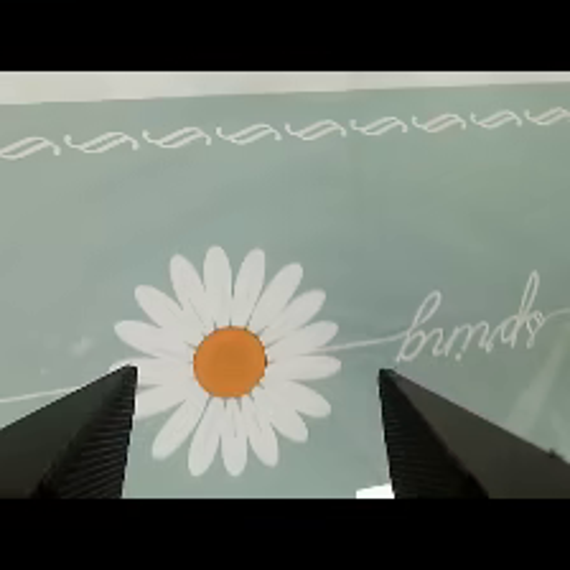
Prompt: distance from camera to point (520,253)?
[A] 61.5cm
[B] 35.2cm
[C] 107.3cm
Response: B

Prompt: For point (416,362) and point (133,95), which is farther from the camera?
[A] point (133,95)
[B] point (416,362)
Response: B

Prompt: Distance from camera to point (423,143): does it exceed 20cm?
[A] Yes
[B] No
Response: A

